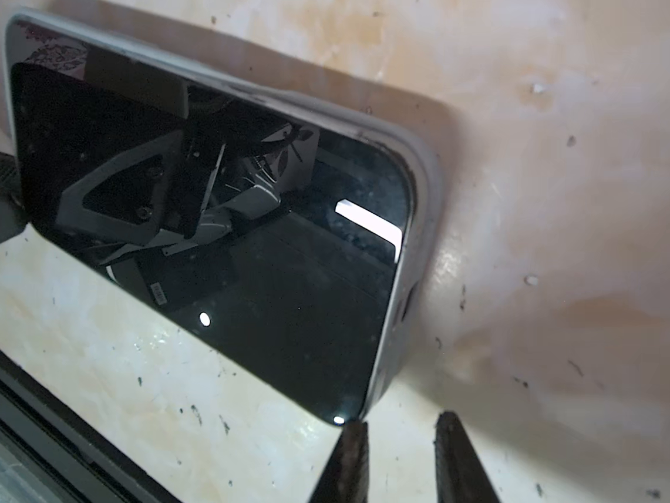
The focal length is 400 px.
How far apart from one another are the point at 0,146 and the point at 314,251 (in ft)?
0.541

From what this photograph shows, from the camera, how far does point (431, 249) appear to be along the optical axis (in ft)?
0.312

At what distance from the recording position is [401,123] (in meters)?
0.090

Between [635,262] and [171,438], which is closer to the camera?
[635,262]

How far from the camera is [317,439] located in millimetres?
138

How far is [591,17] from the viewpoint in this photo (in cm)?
6.4

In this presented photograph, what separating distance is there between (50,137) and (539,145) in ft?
0.461

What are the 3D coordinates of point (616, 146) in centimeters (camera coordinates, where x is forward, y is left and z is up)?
(6.8, -5.5, 1.9)

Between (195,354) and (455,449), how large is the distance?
0.107m

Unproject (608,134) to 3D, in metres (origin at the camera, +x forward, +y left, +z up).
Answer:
(0.068, -0.054, 0.021)

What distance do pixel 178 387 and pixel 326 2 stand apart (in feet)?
0.464

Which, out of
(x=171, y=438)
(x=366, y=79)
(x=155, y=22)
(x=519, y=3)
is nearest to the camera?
(x=519, y=3)

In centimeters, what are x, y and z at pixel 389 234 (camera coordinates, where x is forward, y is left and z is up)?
(8.2, -1.2, 0.4)

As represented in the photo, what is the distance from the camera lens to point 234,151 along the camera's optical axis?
0.096m

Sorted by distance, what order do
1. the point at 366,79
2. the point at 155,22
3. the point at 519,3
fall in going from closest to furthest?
the point at 519,3 < the point at 366,79 < the point at 155,22

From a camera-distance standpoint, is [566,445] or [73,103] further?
[73,103]

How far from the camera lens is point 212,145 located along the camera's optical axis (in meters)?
0.099

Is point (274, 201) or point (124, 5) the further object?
point (124, 5)

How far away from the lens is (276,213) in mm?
95

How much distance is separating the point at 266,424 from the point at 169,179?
85 mm

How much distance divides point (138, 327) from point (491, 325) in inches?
5.38

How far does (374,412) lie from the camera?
4.80 inches

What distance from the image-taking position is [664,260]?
0.229 ft
